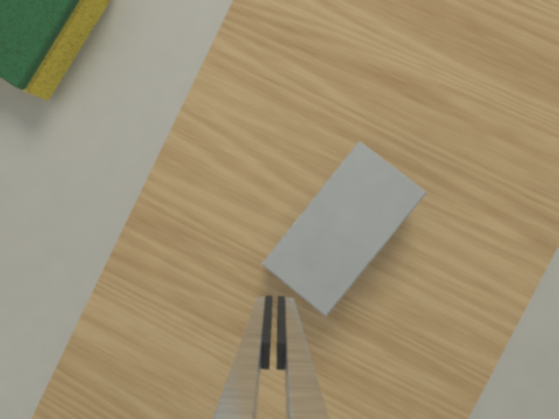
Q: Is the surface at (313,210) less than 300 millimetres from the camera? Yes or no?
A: yes
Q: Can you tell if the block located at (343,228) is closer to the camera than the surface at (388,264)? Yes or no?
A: yes
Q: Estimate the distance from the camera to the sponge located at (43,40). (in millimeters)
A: 209
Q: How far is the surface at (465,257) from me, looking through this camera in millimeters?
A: 212
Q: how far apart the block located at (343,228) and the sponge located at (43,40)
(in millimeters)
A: 215
